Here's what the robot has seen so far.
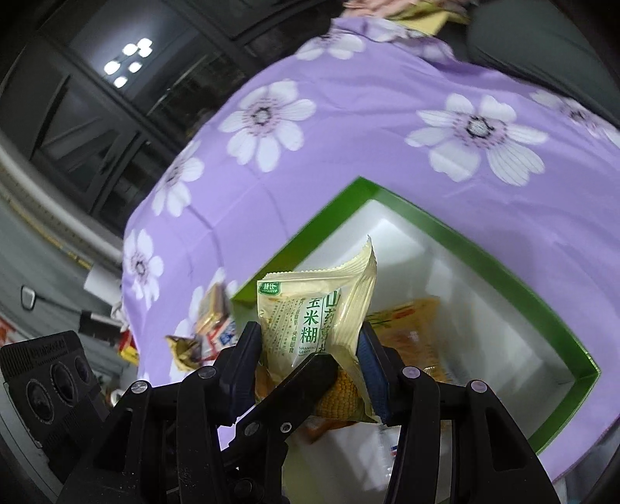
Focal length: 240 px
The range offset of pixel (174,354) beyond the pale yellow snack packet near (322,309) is 212 mm.
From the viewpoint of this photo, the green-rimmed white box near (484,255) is 118 mm away.
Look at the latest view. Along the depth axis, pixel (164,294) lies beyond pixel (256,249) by 182 mm.
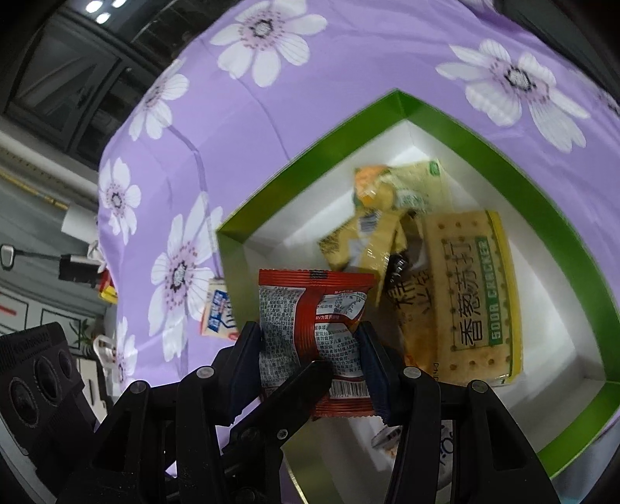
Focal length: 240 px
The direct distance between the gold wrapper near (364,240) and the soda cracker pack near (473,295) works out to 69 mm.
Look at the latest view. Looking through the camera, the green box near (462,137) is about 114 mm away.
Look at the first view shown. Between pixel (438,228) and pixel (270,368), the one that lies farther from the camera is pixel (438,228).
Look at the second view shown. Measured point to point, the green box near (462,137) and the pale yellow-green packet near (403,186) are 58 mm apart.
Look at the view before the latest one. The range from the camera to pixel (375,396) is 75 mm.
